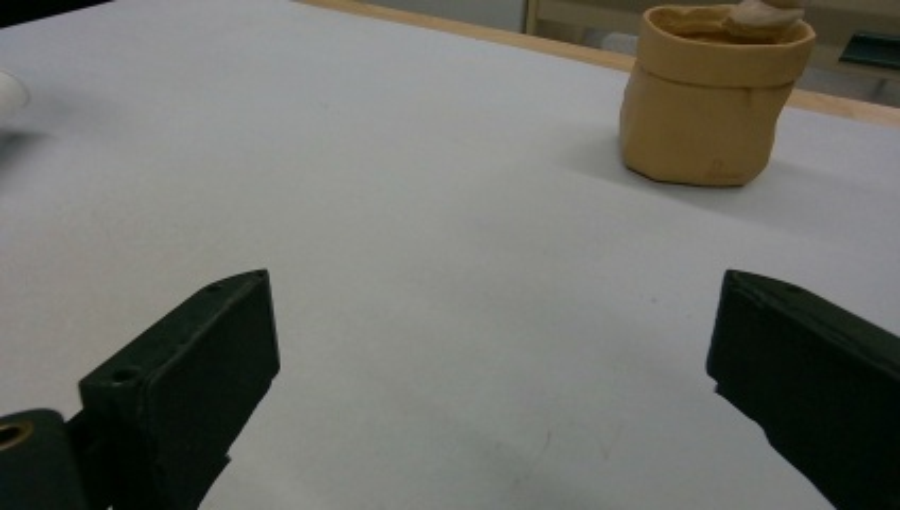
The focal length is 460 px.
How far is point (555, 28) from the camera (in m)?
1.376
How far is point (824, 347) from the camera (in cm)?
6.9
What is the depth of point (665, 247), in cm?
21.8
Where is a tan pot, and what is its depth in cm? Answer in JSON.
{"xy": [710, 83], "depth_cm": 21.2}
